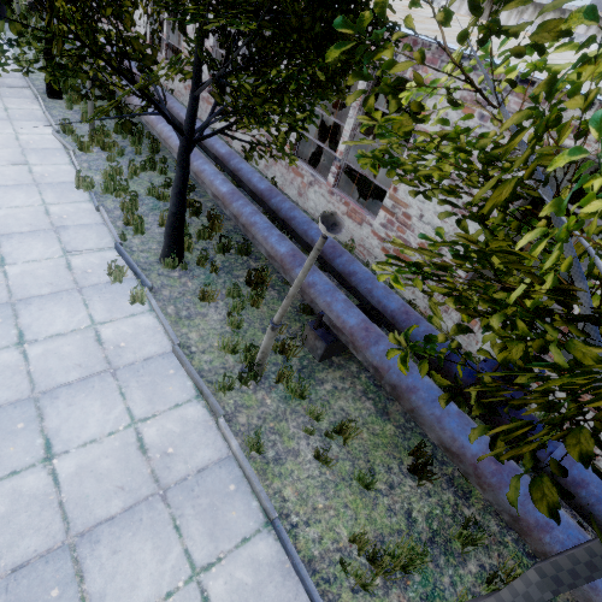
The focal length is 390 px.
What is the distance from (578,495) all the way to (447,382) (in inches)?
156

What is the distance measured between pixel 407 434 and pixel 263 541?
285 centimetres

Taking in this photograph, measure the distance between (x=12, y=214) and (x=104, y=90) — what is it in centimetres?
914

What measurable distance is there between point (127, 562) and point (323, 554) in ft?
7.31

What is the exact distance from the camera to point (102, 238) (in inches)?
316

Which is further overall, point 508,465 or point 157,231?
point 157,231

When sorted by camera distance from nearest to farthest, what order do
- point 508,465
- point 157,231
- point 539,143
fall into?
point 539,143
point 508,465
point 157,231

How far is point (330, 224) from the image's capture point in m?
4.42

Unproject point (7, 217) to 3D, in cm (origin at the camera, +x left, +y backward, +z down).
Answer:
(613, -778, -176)

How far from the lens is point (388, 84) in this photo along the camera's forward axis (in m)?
2.00

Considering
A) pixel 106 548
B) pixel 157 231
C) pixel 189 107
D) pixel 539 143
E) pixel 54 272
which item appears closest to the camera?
pixel 539 143

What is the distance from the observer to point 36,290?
661 cm

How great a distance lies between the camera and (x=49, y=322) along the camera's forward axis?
623 cm

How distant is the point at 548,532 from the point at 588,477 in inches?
45.0

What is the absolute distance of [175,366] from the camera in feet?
20.5

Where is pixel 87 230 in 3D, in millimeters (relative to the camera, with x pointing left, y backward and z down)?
(4612, -8090, -1535)

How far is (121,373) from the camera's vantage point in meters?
5.91

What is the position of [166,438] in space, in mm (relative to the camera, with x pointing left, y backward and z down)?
(1844, -5396, 1866)

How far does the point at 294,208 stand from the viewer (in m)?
8.56

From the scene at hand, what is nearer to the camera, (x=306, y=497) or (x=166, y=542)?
(x=166, y=542)

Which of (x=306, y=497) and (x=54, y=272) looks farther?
(x=54, y=272)

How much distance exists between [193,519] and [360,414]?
2.96m

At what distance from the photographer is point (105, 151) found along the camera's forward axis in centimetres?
1093
